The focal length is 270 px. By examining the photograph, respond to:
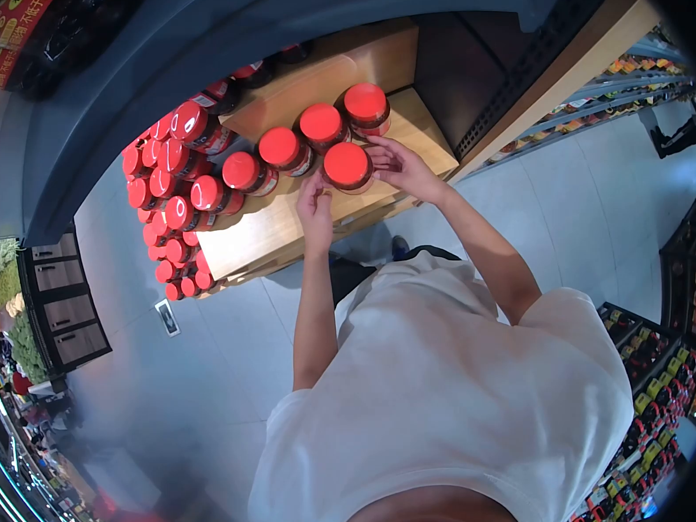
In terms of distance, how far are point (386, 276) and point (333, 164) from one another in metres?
0.264

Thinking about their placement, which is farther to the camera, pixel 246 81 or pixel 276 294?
pixel 276 294

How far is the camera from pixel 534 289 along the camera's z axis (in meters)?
0.396

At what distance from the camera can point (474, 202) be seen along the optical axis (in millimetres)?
1332

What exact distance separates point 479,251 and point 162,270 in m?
1.012

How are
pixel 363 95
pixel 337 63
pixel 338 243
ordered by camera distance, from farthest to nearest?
pixel 338 243, pixel 363 95, pixel 337 63

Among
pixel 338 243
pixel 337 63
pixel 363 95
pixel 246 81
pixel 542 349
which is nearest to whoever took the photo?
pixel 542 349

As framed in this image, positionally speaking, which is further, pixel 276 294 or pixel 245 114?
pixel 276 294

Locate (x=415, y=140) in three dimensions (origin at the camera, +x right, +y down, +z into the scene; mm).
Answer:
(140, -242, 500)

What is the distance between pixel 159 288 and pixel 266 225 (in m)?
1.815

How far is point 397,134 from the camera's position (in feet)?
1.639

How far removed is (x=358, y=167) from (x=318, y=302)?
243mm

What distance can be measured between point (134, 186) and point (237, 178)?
0.984 ft

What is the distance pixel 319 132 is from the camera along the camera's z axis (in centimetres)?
42.9

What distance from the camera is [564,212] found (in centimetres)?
135.1

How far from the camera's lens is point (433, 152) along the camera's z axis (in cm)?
49.8

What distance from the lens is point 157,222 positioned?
2.072 ft

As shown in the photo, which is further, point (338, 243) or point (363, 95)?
point (338, 243)

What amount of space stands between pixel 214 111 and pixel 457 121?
41.0cm

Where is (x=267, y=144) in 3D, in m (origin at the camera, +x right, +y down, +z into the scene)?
(-0.141, -0.209, 0.436)

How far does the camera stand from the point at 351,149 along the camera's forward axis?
0.417 metres

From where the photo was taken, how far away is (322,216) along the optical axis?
1.541 feet

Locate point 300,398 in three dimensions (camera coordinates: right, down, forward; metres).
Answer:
(-0.070, 0.212, 0.375)
